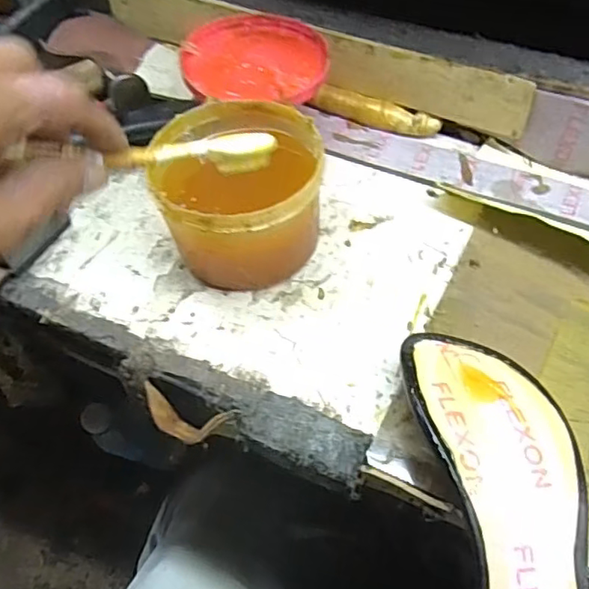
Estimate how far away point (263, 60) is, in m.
0.458
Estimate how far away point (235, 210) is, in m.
0.385
